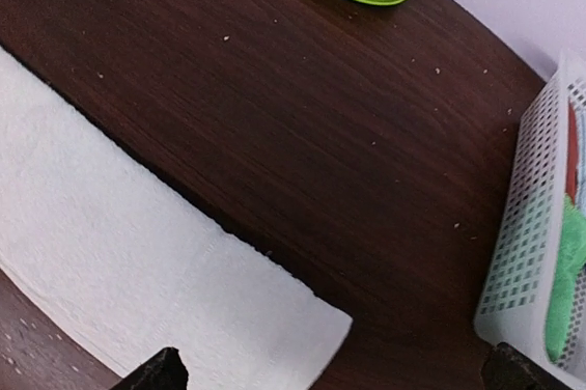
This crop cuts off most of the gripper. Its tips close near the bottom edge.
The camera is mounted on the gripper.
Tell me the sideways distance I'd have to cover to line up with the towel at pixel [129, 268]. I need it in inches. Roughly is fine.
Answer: 5 in left
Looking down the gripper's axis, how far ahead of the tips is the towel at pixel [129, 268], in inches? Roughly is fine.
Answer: 4 in
